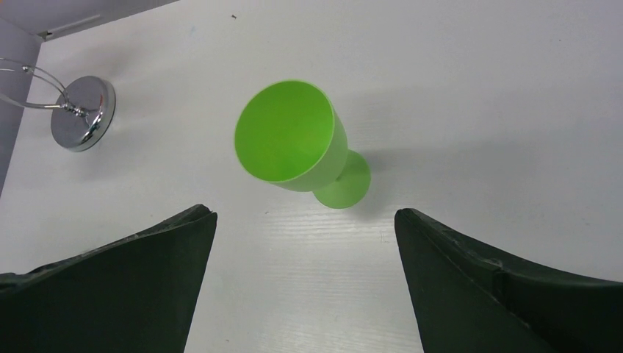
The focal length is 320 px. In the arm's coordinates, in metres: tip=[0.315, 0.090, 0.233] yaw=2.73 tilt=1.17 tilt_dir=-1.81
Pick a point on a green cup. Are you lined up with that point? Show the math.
Green cup: at (292, 152)
Where the gripper would land, going straight down: (380, 242)
Gap right in the image ≈ -0.064 m
Gap up in the image ≈ 0.080 m
Image right, in the arm's axes = (cos(yaw), sin(yaw)) = (cos(2.73), sin(2.73)) = (-0.916, 0.400)
Image up, in the arm's axes = (-sin(yaw), cos(yaw)) = (-0.400, -0.916)
Move = gap right · image right + gap up · image up = -0.064 · (-0.916, 0.400) + 0.080 · (-0.400, -0.916) = (0.027, -0.099) m
New position = tip + move = (0.315, 0.090) + (0.027, -0.099) = (0.342, -0.009) m
Distance to move = √(0.027² + (-0.099)²) = 0.103 m
Lined up (within 0.02 m)? 0.103 ≥ 0.02, so no
